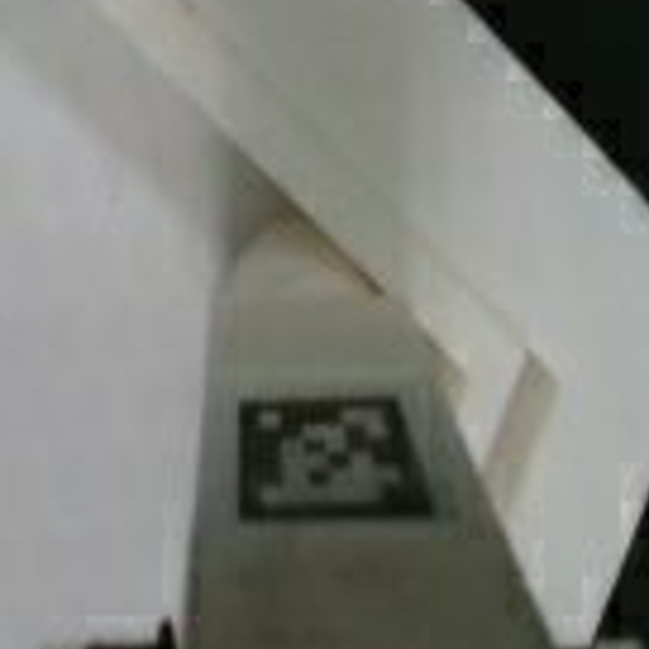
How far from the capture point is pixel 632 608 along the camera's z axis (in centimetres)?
16.7

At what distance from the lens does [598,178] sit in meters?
0.12

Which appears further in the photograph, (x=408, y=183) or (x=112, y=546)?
(x=112, y=546)

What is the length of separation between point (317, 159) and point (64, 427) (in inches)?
2.50

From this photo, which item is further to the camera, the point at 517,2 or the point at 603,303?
the point at 517,2

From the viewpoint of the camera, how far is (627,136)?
150mm

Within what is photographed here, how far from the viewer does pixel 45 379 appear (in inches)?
5.63

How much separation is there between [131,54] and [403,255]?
0.181 ft

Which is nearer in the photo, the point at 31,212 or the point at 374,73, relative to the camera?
the point at 374,73

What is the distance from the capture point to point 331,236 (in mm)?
117

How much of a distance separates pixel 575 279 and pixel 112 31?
83mm

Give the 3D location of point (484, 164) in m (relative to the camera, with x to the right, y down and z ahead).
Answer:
(0.024, -0.014, 0.116)

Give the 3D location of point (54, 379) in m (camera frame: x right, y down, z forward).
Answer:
(-0.052, 0.006, 0.143)

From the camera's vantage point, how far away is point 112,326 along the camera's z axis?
14.3 centimetres

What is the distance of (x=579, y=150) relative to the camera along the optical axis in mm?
117

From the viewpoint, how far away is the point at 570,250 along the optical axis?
0.12 m
